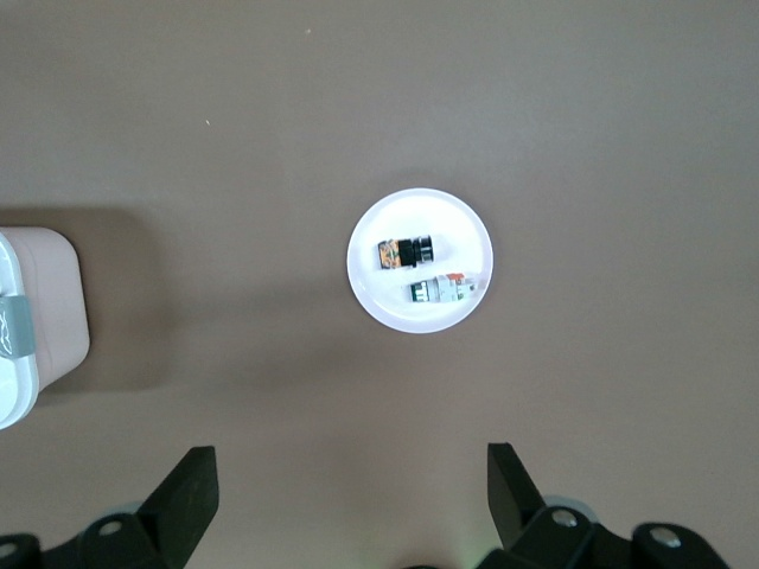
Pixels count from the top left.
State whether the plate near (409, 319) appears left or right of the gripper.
Right.
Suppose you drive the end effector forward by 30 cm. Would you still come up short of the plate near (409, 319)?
Yes.
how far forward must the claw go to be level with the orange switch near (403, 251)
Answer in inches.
17.1 in.
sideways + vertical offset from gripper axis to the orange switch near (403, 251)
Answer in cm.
Right 4.3 cm; up 5.4 cm.
